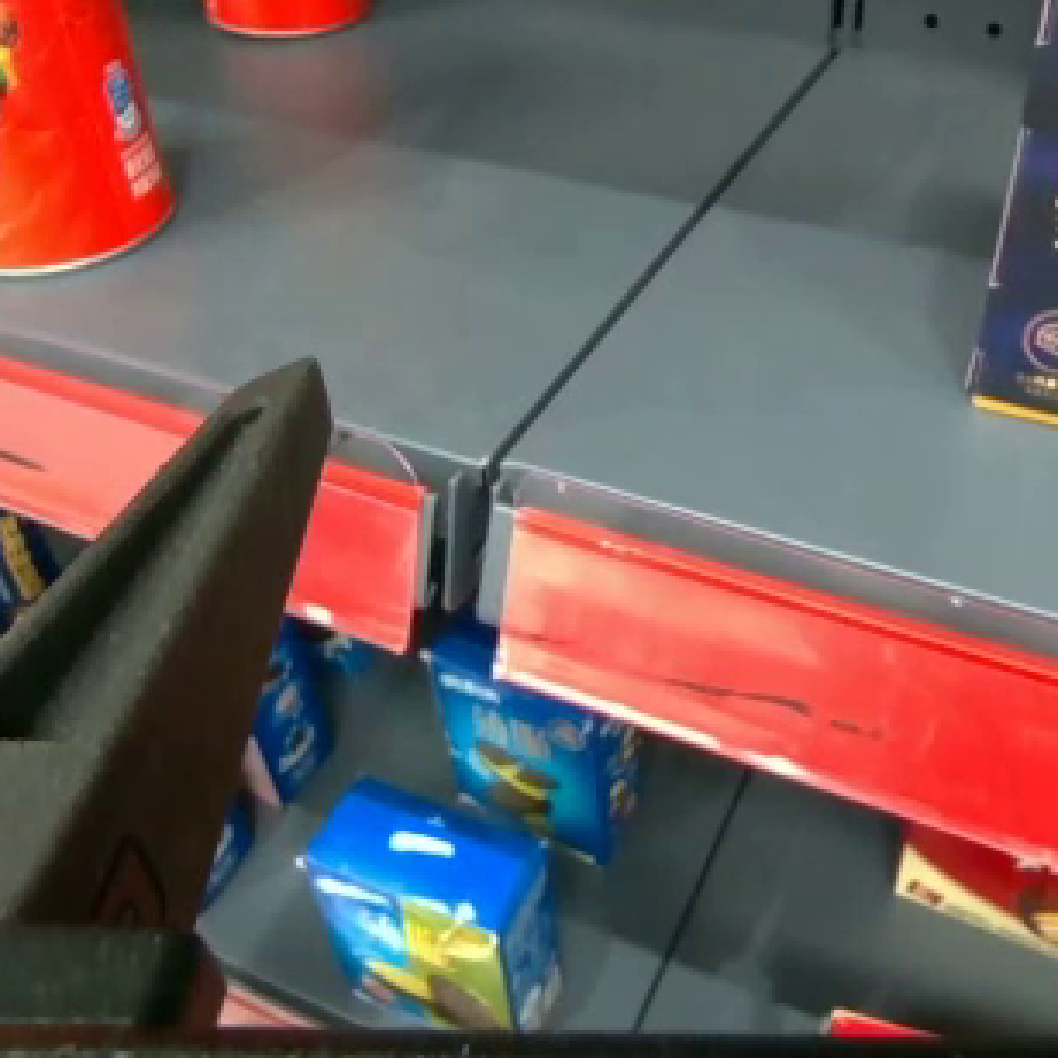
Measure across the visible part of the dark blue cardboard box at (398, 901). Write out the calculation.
Real span: about 12.9 cm
Endpoints: (306, 870), (557, 956)
Span in pixels = sqrt((557 - 306)^2 + (956 - 870)^2) = 265 px
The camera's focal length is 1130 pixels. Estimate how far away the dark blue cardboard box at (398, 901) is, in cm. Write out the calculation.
Distance from the camera = focal length * real span / span in pixels = 1130 * 12.9 / 265 = 55.0 cm
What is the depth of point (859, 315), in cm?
31.1
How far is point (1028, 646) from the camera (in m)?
0.223
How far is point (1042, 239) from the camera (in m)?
0.244
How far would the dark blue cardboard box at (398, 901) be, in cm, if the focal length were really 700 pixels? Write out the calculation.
Distance from the camera = focal length * real span / span in pixels = 700 * 12.9 / 265 = 34.1 cm
